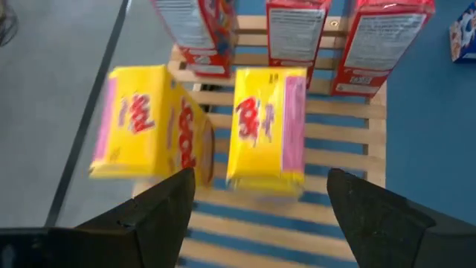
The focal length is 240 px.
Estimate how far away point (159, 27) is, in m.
1.658
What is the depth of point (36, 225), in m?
1.428
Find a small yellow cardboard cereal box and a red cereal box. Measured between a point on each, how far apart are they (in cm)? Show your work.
Small yellow cardboard cereal box: pixel (156, 138), depth ~ 14.3 cm
Red cereal box: pixel (198, 21), depth ~ 19.3 cm
Difference in the image plane ~ 9.5 cm
Depth difference = 19.3 - 14.3 = 5.0 cm
Straight-line distance = sqrt(difference in the image plane**2 + depth difference**2) = sqrt(9.5**2 + 5.0**2) = 10.7 cm
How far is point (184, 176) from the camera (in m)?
0.094
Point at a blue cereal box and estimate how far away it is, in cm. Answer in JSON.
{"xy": [463, 27], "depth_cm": 38.9}
